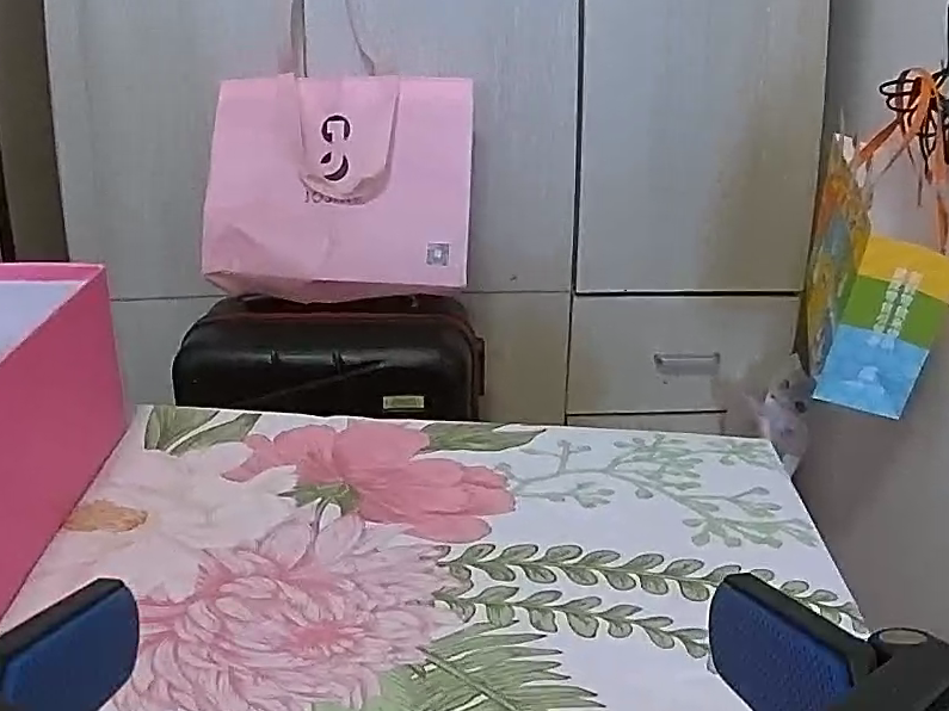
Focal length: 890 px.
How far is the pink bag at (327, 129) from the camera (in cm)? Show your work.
Physical span ≈ 31.1 cm
Opposite edges: (214, 122), (472, 139)
Apparent span = √((472 − 214)² + (139 − 122)²) = 259 px
Distance = focal length × physical span ÷ apparent span = 890 × 31.1 ÷ 259 = 106.9 cm
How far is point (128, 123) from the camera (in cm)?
109.4
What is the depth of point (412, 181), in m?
1.01
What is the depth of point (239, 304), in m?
1.10
